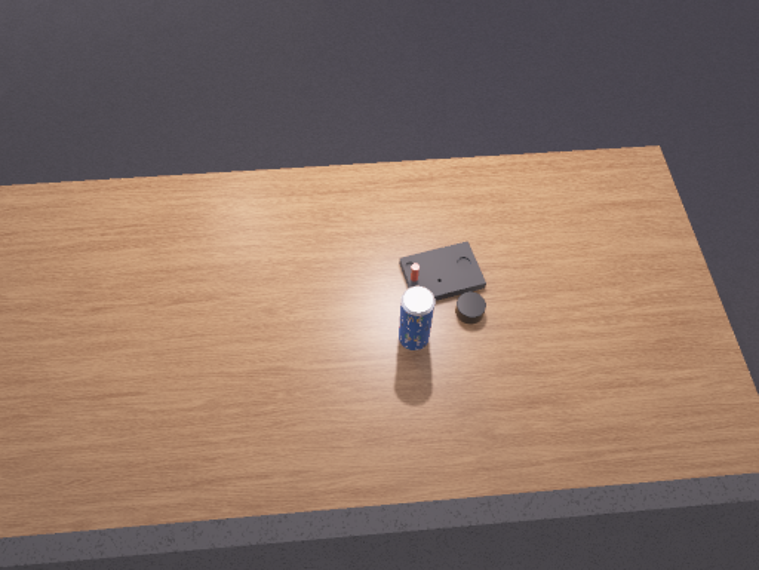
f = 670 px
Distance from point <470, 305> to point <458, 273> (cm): 7.1
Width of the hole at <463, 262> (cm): 2.6
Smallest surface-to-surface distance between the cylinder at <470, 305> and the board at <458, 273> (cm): 1.2
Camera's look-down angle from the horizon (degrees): 59
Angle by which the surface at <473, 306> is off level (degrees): 1
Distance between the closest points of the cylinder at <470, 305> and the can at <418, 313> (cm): 6.0
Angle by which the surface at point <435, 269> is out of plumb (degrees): 90
